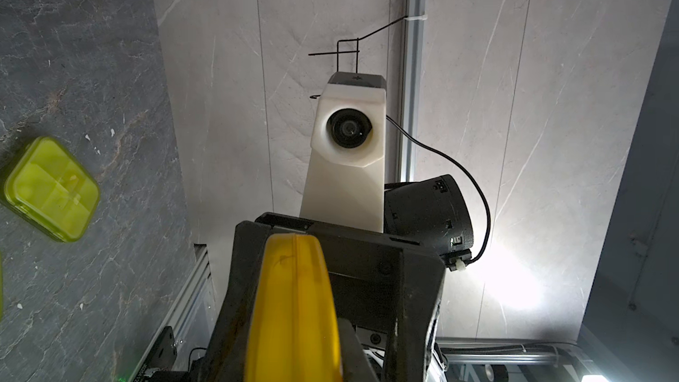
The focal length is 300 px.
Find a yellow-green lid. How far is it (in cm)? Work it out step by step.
Position in the image: (50, 188)
Opposite edges: (17, 161), (91, 217)
Size in the image = √((91 − 17)² + (217 − 161)²) = 93 px
Real size ≈ 8.8 cm
Distance = focal length × real size / size in the image = 300 × 8.8 / 93 = 28.4 cm
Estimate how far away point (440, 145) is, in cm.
63.7
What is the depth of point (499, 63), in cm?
58.6
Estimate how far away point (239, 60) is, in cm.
61.8
